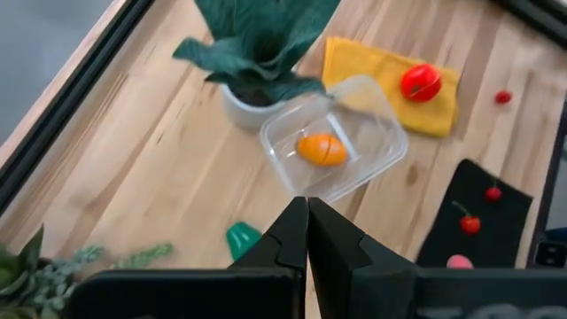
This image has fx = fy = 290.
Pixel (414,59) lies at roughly 49.2 cm from the camera.
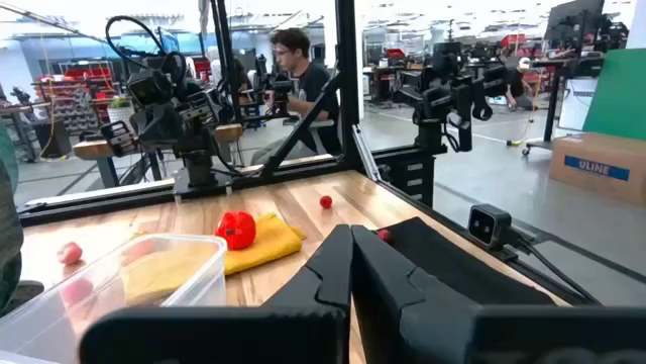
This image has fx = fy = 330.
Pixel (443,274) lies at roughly 37.7 cm from the camera.
